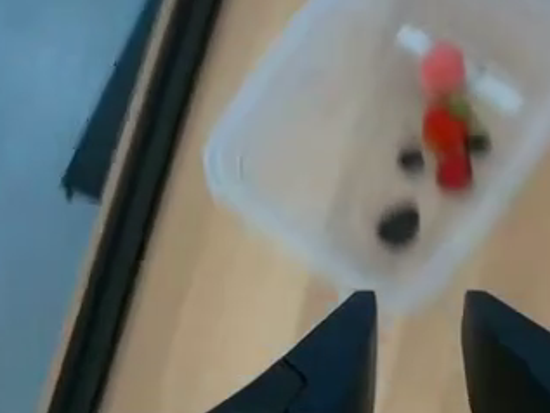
Input: How far away from the viewer does the surface at [25, 276] sit? (in mm) Roughly is fine. Reply in plain English.
Output: About 1316 mm.
Input: How far away from the viewer does the surface at [455, 367] sit? (in mm) Roughly is fine. Reply in plain English.
Output: About 300 mm.
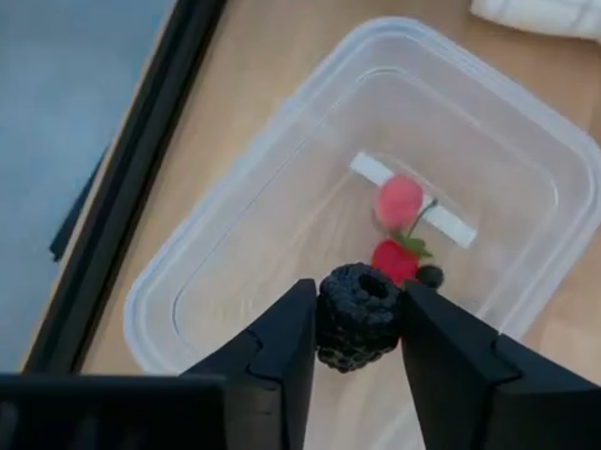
Input: How far away from the viewer does the surface at [264, 50] sit? (in mm) Roughly is fine. Reply in plain English.
Output: About 269 mm.
Input: How far away from the viewer does the surface at [56, 246] sit? (in mm) Roughly is fine. Reply in plain English.
Output: About 1029 mm.
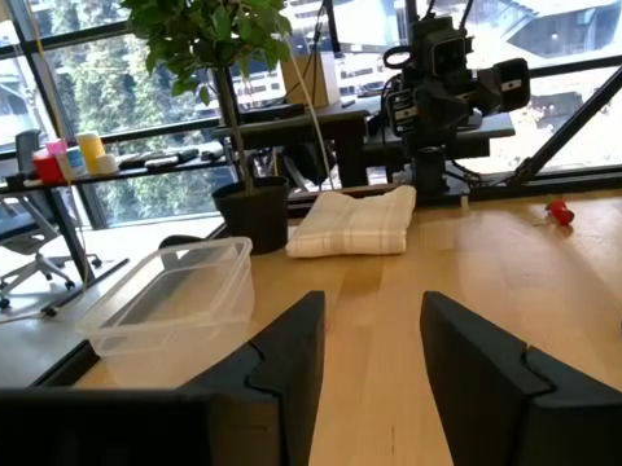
Input: How far away from the viewer does the surface at [319, 88] sit? (in mm) Roughly is fine. Reply in plain English.
Output: About 1283 mm.
Input: How far away from the viewer does the surface at [353, 328] sit? (in mm) Roughly is fine. Reply in plain English.
Output: About 427 mm.
